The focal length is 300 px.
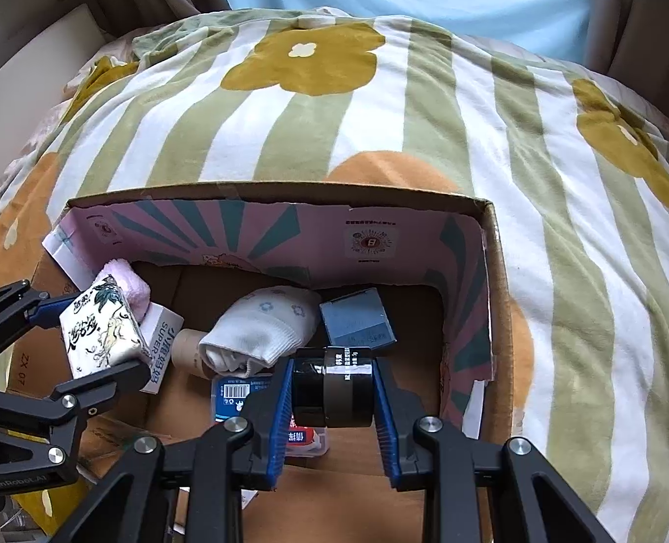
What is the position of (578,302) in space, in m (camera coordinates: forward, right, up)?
(0.190, 0.203, -0.022)

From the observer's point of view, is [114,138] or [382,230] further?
[114,138]

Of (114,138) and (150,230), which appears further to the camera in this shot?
(114,138)

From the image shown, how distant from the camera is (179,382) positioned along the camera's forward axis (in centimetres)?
20.4

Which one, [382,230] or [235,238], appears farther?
[235,238]

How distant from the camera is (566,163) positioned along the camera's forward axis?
0.282m

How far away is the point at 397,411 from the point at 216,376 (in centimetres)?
14.4

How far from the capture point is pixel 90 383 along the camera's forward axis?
9.7 centimetres

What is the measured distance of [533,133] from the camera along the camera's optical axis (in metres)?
0.313

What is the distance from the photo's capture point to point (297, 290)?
0.647ft

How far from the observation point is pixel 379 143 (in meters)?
0.280

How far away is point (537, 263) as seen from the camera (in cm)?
21.1

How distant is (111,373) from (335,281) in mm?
151

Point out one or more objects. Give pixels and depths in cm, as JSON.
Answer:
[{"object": "cardboard tube", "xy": [187, 348], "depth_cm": 18.7}, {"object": "white carton", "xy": [163, 343], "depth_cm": 19.4}, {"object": "blue-grey small box", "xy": [359, 319], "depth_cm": 17.9}, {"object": "white sock", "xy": [260, 331], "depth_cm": 17.5}, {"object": "striped flowered blanket", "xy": [309, 118], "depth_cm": 30.6}]

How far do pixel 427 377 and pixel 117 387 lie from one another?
18.6cm

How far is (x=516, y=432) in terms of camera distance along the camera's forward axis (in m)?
0.158

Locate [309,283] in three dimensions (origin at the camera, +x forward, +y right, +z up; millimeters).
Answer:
(214, -17, -9)

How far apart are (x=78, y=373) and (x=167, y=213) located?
0.117m
